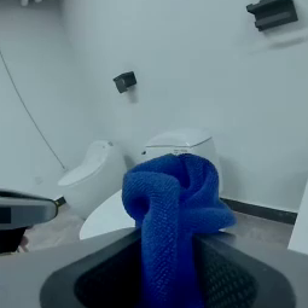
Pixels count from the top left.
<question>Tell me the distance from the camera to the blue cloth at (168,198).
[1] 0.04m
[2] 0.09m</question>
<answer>[2]</answer>
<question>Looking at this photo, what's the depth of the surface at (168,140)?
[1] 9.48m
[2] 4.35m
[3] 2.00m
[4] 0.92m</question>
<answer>[4]</answer>
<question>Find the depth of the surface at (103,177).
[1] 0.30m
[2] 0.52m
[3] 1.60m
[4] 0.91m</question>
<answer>[3]</answer>
